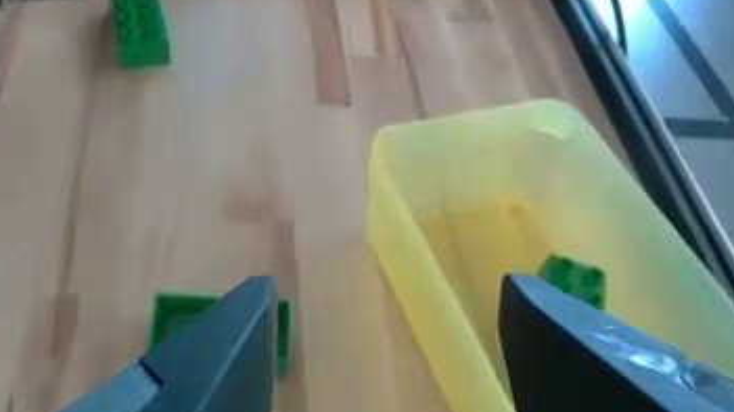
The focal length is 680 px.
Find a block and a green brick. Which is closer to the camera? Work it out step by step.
Block: at (139, 13), depth ≈ 45.1 cm
Green brick: at (580, 275), depth ≈ 36.1 cm
Depths: 36.1 < 45.1
Closer: green brick
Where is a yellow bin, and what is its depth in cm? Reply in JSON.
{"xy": [505, 189], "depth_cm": 41.0}
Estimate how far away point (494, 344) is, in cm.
34.9
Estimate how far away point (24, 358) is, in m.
0.312
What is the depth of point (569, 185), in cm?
38.7
